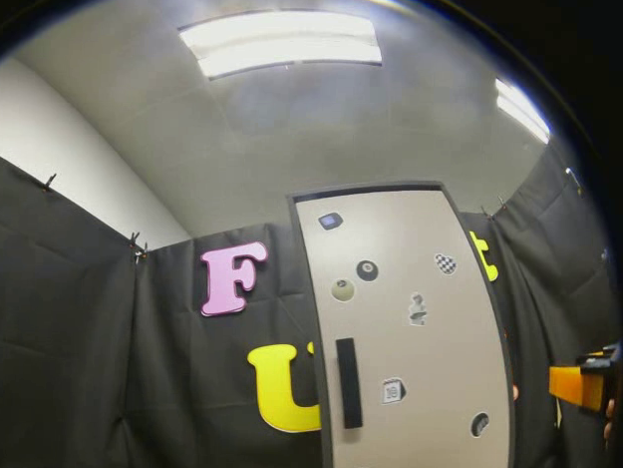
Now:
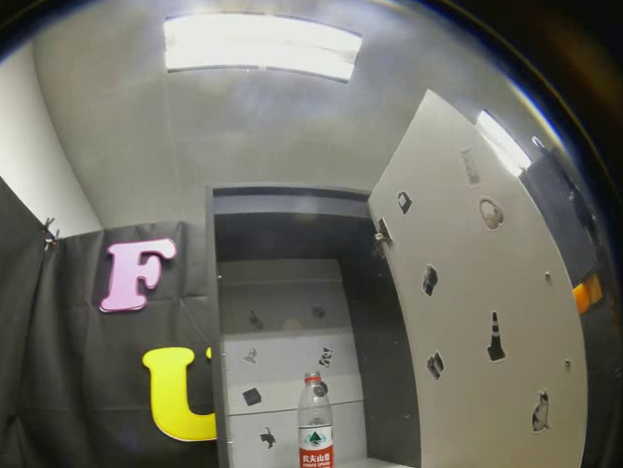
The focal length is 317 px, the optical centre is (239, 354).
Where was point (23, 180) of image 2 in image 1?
[97, 200]
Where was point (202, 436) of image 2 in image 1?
[307, 427]
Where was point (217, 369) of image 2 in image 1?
[319, 363]
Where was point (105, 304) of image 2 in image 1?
[206, 309]
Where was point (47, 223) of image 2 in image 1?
[133, 237]
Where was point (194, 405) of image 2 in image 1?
[299, 398]
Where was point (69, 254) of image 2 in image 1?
[162, 265]
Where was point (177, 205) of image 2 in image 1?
[260, 208]
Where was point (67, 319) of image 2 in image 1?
[169, 325]
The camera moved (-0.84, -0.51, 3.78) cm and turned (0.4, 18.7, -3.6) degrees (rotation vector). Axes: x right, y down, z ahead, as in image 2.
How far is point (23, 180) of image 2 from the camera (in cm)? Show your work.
In image 1: (97, 200)
Lens distortion: too large to triangulate
Estimated depth ≈ 134.3 cm
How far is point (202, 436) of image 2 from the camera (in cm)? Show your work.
In image 1: (307, 427)
Lens distortion: too large to triangulate
Estimated depth ≈ 86.0 cm
